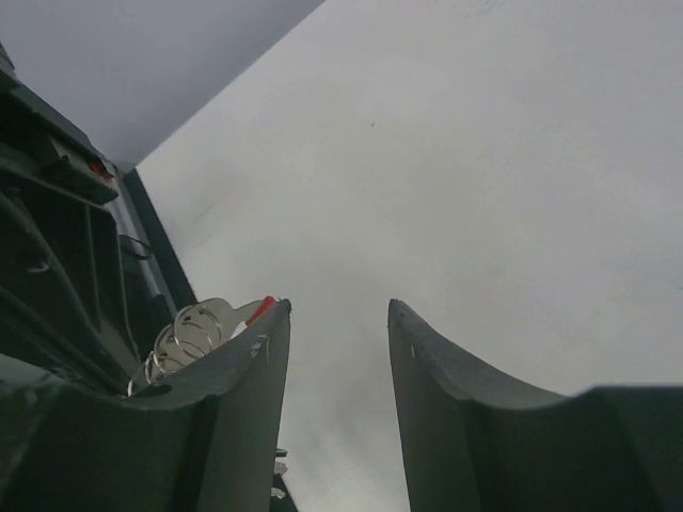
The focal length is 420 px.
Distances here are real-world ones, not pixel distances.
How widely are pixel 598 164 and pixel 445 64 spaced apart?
0.214m

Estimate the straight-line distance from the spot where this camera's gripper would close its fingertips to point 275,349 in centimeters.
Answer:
3.6

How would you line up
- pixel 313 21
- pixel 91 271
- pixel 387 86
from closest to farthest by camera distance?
pixel 91 271
pixel 387 86
pixel 313 21

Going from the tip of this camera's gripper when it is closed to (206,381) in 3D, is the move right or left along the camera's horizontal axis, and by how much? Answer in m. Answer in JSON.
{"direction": "left", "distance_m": 0.025}

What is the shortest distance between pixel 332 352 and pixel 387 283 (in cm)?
7.5

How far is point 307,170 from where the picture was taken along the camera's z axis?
471 millimetres

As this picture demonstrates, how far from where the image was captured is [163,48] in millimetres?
638

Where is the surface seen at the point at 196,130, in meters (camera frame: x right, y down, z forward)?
(-0.217, -0.194, 0.616)

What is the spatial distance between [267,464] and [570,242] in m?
0.285

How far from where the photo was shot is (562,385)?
0.267 metres

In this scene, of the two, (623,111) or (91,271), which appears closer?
(91,271)

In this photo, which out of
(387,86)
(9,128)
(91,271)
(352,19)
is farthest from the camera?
(352,19)

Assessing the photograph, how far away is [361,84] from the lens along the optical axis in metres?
0.505

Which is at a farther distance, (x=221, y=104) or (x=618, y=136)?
(x=221, y=104)

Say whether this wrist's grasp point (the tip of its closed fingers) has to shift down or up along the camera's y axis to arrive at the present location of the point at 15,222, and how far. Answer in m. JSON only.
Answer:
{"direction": "up", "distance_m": 0.028}

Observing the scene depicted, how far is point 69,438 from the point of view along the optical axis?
3.6cm

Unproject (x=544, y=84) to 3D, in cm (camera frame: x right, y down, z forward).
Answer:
(19.1, -16.7, 39.0)

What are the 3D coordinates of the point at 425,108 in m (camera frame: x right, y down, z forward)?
(0.088, -0.163, 0.441)

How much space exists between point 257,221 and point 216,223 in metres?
0.062

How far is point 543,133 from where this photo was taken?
36.5cm

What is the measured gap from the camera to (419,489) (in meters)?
0.096

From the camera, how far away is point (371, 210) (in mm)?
404

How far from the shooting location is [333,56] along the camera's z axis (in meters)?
0.563

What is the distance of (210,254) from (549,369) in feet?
1.171

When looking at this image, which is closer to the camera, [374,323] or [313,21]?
[374,323]

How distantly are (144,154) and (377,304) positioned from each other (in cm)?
56.8

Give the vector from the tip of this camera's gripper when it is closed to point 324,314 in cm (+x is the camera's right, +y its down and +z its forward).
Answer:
(-1.4, 2.9, 22.1)
